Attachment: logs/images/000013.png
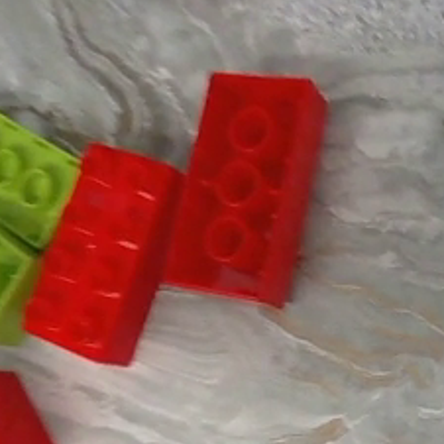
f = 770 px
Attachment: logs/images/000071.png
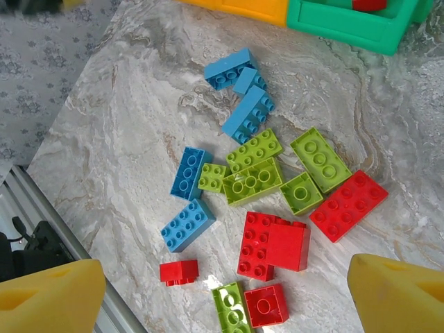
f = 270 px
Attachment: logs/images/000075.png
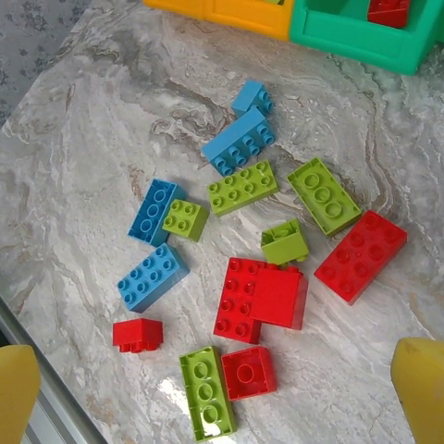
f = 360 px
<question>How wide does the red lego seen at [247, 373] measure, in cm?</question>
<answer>about 3.6 centimeters</answer>
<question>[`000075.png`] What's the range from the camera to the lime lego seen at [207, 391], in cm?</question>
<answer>about 28.2 centimeters</answer>
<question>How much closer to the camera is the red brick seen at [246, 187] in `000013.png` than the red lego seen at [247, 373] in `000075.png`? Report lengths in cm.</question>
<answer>4.2 centimeters</answer>
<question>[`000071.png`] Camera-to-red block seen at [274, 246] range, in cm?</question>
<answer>about 25.0 centimeters</answer>
